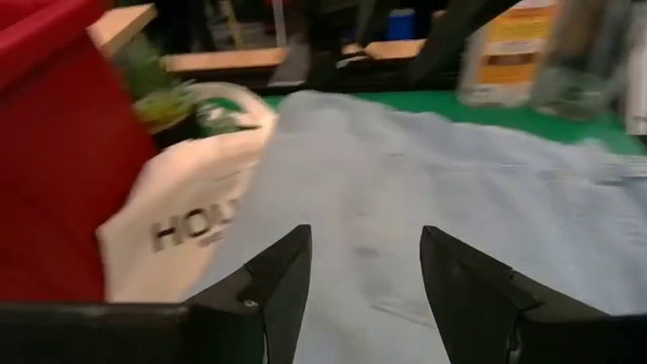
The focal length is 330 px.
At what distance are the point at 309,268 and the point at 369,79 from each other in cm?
43.6

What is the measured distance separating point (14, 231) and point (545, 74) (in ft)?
1.694

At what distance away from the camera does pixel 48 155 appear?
8.77 inches

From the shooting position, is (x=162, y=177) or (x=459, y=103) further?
(x=459, y=103)

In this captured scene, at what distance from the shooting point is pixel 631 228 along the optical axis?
0.261m

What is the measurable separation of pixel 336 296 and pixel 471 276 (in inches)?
6.08

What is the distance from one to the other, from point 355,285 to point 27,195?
22.2 cm

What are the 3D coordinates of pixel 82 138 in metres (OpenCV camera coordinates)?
(-0.190, -0.037, 0.252)

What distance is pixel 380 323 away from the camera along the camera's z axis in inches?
7.97

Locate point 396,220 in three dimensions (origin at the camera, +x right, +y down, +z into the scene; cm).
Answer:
(5.4, 2.8, 25.3)

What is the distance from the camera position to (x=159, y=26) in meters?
1.854

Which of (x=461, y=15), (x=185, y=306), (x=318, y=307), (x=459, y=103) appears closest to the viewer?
(x=185, y=306)

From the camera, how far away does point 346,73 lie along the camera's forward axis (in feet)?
1.627

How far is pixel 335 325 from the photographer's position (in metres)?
0.204

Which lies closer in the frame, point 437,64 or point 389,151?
point 437,64

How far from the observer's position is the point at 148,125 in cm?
34.9

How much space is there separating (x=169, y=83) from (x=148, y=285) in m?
0.244

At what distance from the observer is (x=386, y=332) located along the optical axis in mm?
199

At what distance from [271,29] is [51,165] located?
2.983 metres

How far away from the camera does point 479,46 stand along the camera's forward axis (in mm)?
372

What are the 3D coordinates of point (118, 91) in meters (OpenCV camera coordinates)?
(-0.185, -0.084, 0.289)

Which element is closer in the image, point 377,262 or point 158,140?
point 377,262

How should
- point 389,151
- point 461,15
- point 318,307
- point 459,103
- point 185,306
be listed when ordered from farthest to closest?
1. point 459,103
2. point 389,151
3. point 318,307
4. point 461,15
5. point 185,306
